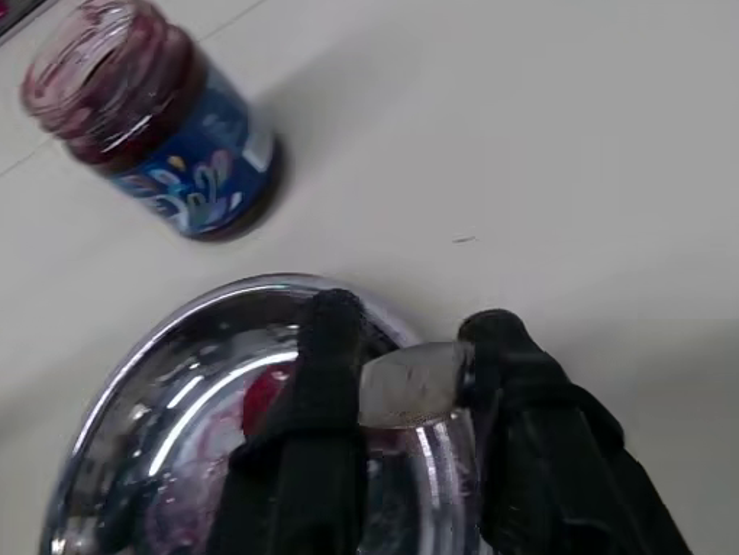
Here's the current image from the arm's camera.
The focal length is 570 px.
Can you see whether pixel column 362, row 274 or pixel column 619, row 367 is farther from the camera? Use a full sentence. As for pixel column 362, row 274 and pixel column 619, row 367, the farther away is pixel column 362, row 274.
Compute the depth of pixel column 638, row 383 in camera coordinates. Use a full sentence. In this image, the depth of pixel column 638, row 383 is roughly 14.3 cm.
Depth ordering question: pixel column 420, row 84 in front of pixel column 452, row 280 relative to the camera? no
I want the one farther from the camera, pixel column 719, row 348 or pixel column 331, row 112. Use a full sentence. Of pixel column 719, row 348 and pixel column 331, row 112, the one farther from the camera is pixel column 331, row 112.
